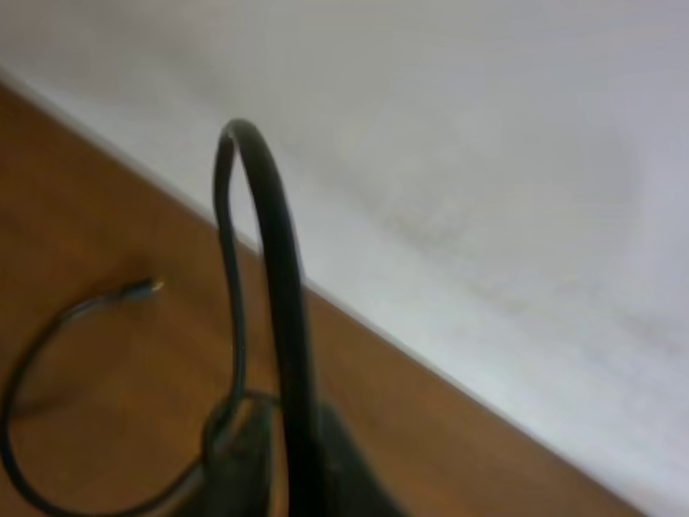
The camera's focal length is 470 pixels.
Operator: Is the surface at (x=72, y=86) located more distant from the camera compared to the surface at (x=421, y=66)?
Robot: yep
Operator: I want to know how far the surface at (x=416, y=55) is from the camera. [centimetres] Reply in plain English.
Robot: It's 19.2cm away.
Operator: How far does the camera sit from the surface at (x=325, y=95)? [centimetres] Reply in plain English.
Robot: 22.4cm from the camera.
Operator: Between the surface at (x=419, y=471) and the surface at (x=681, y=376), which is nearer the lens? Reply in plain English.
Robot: The surface at (x=681, y=376) is nearer.
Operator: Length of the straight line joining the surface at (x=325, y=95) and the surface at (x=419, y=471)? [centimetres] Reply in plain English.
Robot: Around 29.1cm, point to point.
